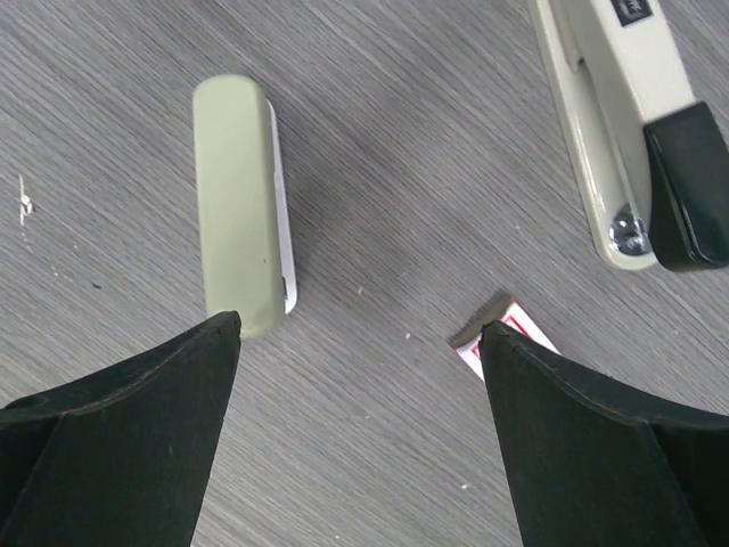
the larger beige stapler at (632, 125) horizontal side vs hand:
right
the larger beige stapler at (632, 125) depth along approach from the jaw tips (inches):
3.0
